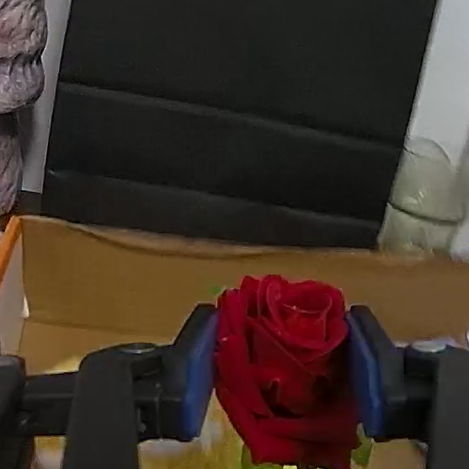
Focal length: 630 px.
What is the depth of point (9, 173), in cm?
47.0
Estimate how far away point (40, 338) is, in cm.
34.5
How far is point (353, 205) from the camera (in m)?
0.465
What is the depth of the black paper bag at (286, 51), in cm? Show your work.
True size ≈ 24.8 cm
Opposite edges: (71, 6), (420, 80)
Apparent size = √((420 - 71)² + (80 - 6)²) = 357 px
Depth = focal length × true size / apparent size = 630 × 24.8 / 357 = 43.8 cm
